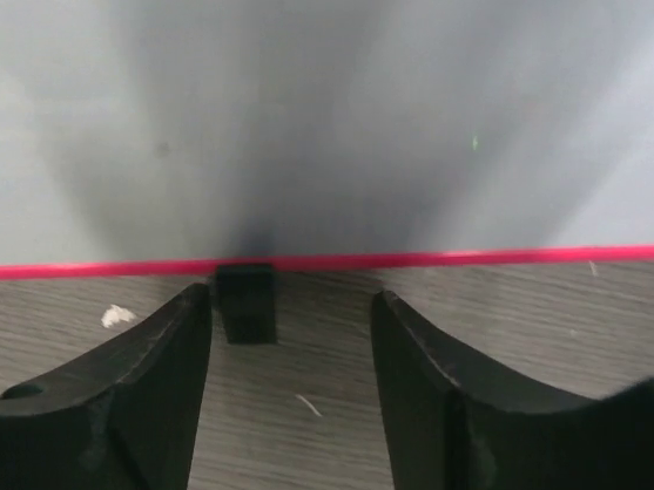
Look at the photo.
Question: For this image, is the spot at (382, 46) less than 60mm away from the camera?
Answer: no

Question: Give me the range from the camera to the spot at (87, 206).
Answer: The camera is 142mm from the spot at (87, 206).

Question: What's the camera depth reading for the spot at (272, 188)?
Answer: The camera is 143mm from the spot at (272, 188).

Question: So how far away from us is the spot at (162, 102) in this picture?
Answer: Close to 136mm.

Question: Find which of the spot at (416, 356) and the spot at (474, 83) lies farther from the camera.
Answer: The spot at (474, 83) is further away.

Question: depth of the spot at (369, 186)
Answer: I'd say 144mm.

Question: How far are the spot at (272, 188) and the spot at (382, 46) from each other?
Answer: Roughly 48mm in a straight line.

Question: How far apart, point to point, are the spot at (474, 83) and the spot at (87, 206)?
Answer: 113mm

